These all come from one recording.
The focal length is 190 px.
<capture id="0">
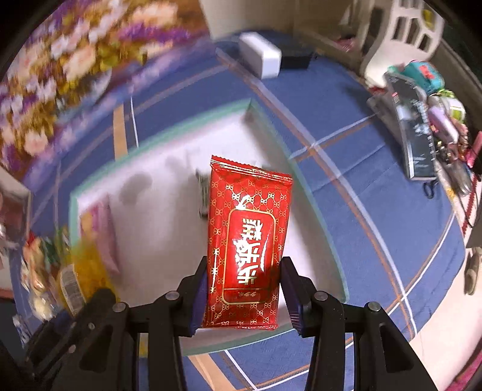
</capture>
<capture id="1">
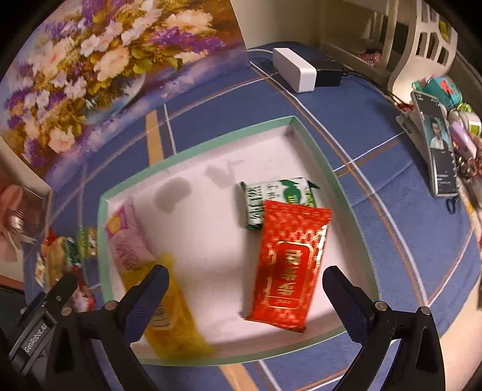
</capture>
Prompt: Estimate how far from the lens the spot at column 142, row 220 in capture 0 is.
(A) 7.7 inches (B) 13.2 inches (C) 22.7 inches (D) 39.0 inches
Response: A

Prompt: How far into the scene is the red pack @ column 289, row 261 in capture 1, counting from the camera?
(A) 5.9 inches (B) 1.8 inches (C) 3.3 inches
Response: A

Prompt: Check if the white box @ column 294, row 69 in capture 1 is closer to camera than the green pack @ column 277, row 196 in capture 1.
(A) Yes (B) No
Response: B

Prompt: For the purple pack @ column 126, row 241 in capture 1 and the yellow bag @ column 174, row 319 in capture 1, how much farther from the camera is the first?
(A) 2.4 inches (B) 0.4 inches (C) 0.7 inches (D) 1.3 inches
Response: D

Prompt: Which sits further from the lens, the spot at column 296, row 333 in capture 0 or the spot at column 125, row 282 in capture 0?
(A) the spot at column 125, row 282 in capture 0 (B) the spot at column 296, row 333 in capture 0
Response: A

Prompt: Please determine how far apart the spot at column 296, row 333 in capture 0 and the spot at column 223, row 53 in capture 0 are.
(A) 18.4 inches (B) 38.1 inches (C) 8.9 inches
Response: A

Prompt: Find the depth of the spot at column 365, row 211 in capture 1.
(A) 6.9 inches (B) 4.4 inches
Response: A

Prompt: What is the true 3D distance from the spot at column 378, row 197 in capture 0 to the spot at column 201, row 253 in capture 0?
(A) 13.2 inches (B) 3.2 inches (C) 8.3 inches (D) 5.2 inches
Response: C

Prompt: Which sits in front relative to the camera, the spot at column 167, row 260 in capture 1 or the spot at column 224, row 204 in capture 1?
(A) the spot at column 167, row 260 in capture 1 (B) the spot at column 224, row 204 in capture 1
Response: A

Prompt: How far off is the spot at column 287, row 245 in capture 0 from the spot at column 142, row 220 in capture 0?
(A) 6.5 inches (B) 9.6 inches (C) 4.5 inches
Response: A

